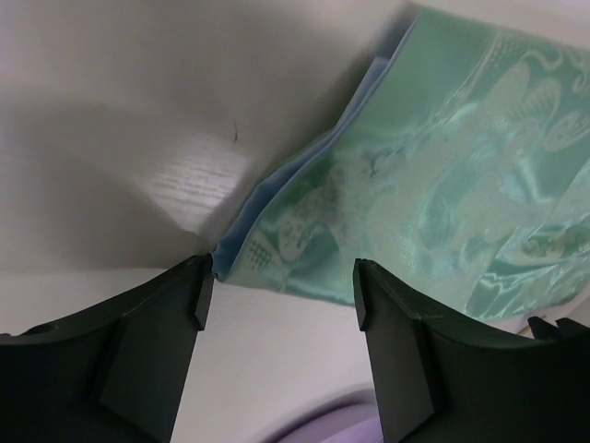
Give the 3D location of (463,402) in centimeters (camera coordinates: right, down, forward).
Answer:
(2.8, 3.0, 6.0)

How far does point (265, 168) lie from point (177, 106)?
0.127 feet

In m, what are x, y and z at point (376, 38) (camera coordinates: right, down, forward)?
(0.027, -0.062, 0.119)

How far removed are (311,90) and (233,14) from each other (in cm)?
3.5

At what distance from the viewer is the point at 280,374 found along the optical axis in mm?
249

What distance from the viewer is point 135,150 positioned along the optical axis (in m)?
0.108

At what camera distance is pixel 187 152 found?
115mm

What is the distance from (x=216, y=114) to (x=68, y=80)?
0.039 m

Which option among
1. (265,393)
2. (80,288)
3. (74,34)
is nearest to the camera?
(74,34)

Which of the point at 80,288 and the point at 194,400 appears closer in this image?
the point at 80,288

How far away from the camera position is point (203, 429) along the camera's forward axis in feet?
0.833

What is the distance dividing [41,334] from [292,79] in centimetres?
9.5

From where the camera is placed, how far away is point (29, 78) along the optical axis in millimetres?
86

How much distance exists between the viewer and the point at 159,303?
0.332 ft

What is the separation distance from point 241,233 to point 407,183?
79 mm

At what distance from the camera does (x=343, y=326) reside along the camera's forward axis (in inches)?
9.77

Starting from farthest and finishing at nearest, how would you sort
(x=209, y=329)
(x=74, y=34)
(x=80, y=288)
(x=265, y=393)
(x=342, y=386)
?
(x=342, y=386)
(x=265, y=393)
(x=209, y=329)
(x=80, y=288)
(x=74, y=34)

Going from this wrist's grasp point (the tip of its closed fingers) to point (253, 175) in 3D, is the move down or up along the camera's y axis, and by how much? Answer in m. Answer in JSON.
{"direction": "up", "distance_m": 0.035}

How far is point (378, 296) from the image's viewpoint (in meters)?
0.113

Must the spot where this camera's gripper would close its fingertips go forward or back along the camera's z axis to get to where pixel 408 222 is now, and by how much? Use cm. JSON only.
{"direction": "forward", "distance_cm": 4.0}

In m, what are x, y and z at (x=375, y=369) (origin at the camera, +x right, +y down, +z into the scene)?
(0.026, 0.047, 0.117)

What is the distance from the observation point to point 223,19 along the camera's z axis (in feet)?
0.314

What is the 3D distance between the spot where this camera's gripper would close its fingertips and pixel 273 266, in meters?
0.010

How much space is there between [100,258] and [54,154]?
0.137 feet

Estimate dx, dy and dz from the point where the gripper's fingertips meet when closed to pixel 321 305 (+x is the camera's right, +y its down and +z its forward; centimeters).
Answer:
(2.2, 3.1, 6.6)

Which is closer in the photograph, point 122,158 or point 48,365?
point 48,365
